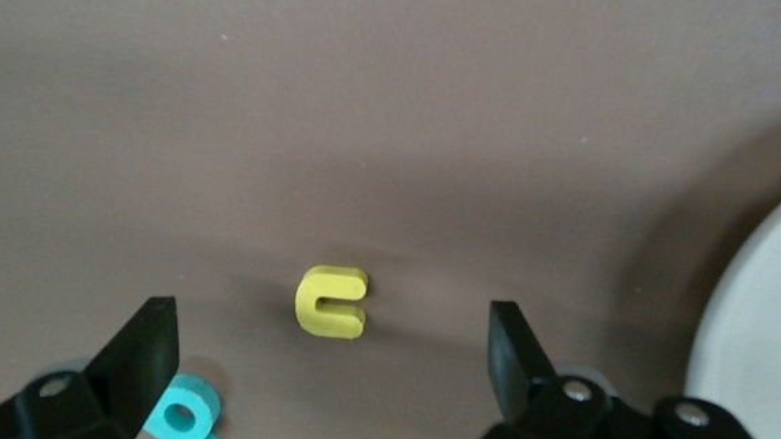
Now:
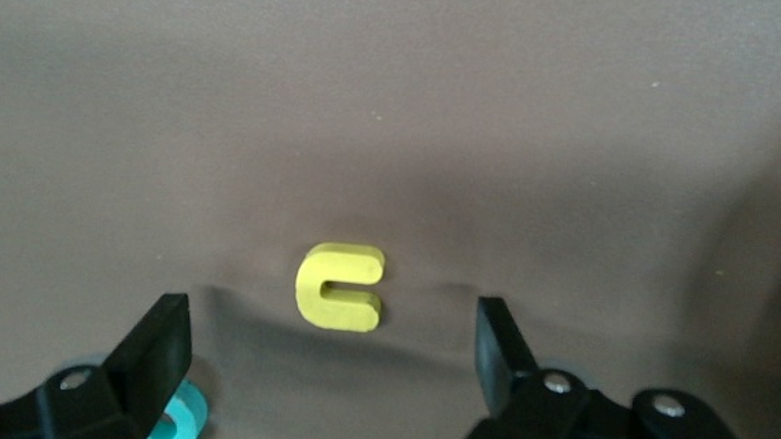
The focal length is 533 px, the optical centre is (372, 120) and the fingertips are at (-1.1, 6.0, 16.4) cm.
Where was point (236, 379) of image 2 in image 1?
[245, 377]
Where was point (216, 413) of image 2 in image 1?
[227, 407]
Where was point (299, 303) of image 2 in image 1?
[297, 315]
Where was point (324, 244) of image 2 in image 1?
[318, 267]
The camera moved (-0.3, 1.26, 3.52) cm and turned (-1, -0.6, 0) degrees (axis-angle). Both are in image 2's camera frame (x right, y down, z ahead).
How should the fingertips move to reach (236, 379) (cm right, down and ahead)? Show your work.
In image 1: (245, 377)
Lens distortion: small
With the camera's turn undone = (245, 377) rotated by (1, 0.6, 0) degrees = (252, 365)
Parallax in x = 252 − 236 = 16 px
Pixels from centre = 252 − 372 = -120 px
Depth = (focal length × move right − pixels from centre × move ahead) ÷ parallax = (533 × (-0.3) − (-120) × 3.52) ÷ 16 = (-159.9 − (-422.4)) ÷ 16 = 262.5 ÷ 16 = 16.4 cm
Right of the camera = (x − centre x) × depth ÷ focal length = (236 − 372) × 16.4 ÷ 533 = -4.2 cm
Down from the camera = (y − centre y) × depth ÷ focal length = (379 − 120) × 16.4 ÷ 533 = 8.0 cm
Offset = (right, down, depth) − fingertips = (-4.2, 8.0, 16.4) − (-1.1, 6.0, 16.4) = (-3.1, 2.0, 0.0) cm
Between the fingers? no
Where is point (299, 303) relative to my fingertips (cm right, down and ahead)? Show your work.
In image 1: (297, 315)
Lens distortion: small
With the camera's turn undone = (297, 315) rotated by (1, 0.6, 0) degrees = (303, 304)
Parallax in x = 303 − 299 = 4 px, too small to triangulate
Depth by eye ≈ 15.2 cm
Right of the camera = (x − centre x) × depth ÷ focal length = (299 − 372) × 15.2 ÷ 533 = -2.1 cm
Down from the camera = (y − centre y) × depth ÷ focal length = (303 − 120) × 15.2 ÷ 533 = 5.2 cm
Offset = (right, down, depth) − fingertips = (-2.1, 5.2, 15.2) − (-1.1, 6.0, 16.4) = (-1.0, -0.8, -1.2) cm
Between the fingers? yes
